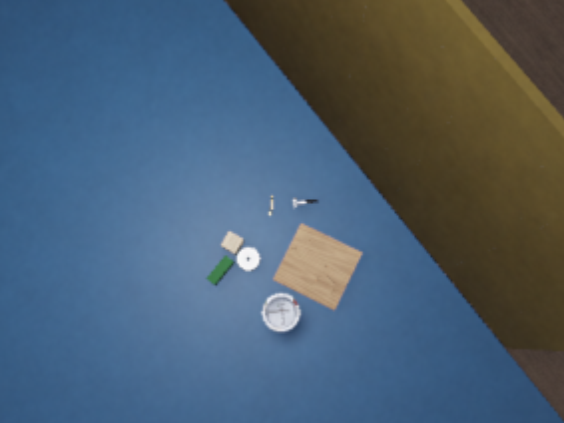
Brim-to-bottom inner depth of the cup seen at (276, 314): 2 inches
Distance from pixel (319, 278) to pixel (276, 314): 4 inches
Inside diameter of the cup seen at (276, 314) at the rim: 2 inches
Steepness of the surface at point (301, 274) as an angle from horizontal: 0°
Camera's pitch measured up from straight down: 12°
